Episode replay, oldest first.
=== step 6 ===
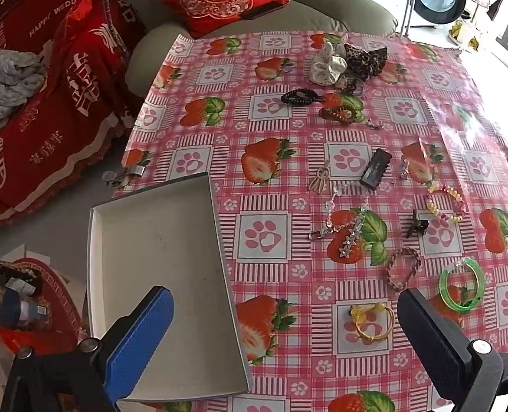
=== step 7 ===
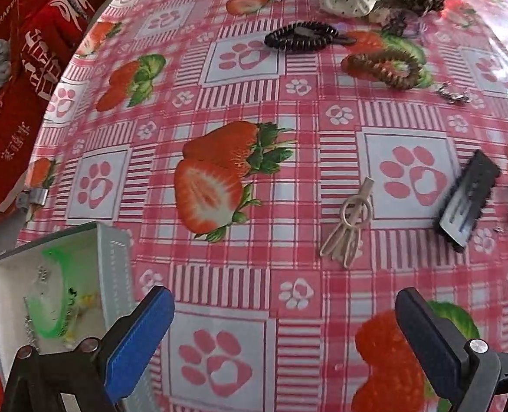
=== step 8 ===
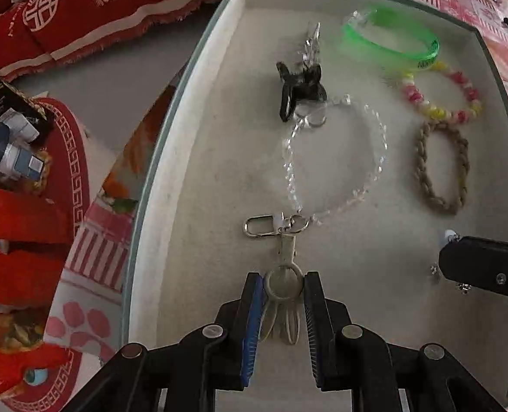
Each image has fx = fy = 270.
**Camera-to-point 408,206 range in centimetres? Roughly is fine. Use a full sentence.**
The distance between the camera and point 408,206 comes out to 13 cm.

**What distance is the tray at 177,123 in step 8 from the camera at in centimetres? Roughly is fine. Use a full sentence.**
Along the camera's viewing axis, the tray at 177,123 in step 8 is 13 cm out.

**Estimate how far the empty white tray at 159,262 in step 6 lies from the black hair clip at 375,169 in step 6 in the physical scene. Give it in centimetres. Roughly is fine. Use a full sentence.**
As the crow flies, the black hair clip at 375,169 in step 6 to the empty white tray at 159,262 in step 6 is 34 cm.

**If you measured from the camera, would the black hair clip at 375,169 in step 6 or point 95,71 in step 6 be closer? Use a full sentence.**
Between the black hair clip at 375,169 in step 6 and point 95,71 in step 6, the one more in the foreground is the black hair clip at 375,169 in step 6.

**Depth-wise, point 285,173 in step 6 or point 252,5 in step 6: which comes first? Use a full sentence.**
Between point 285,173 in step 6 and point 252,5 in step 6, the lens is nearest to point 285,173 in step 6.

